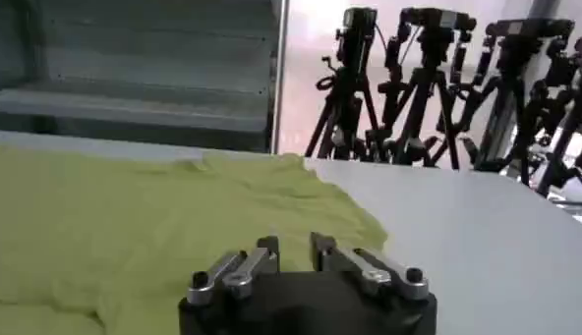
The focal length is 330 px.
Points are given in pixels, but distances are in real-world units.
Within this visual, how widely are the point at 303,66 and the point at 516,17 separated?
0.97 meters

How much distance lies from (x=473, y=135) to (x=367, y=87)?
59.3 centimetres

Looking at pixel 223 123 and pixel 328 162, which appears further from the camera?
pixel 223 123

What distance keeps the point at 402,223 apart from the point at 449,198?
11.8 centimetres

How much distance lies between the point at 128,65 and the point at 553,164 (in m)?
1.58

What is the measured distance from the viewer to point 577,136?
1.08m

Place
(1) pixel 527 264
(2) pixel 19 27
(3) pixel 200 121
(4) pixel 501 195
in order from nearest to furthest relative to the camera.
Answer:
(1) pixel 527 264, (4) pixel 501 195, (3) pixel 200 121, (2) pixel 19 27

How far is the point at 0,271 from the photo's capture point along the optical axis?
0.796ft

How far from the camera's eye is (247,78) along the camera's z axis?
1261 millimetres

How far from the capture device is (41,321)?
0.21 metres

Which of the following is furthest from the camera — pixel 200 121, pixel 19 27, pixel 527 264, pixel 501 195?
pixel 19 27

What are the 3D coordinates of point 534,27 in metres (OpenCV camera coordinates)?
(0.718, -0.411, 0.966)

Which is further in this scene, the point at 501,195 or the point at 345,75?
the point at 345,75

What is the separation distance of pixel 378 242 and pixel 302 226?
79 mm

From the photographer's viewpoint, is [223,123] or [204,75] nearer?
[223,123]

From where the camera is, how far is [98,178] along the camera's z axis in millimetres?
399

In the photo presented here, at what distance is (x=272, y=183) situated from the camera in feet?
1.41

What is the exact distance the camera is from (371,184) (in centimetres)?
46.1

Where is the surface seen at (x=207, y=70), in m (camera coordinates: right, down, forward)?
(-0.319, -0.372, 1.252)

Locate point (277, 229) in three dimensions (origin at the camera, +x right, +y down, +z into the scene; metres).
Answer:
(-0.014, 0.063, 0.332)

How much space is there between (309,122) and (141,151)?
0.91 m

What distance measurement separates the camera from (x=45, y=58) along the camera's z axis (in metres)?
1.24

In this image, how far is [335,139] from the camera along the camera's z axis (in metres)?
1.02
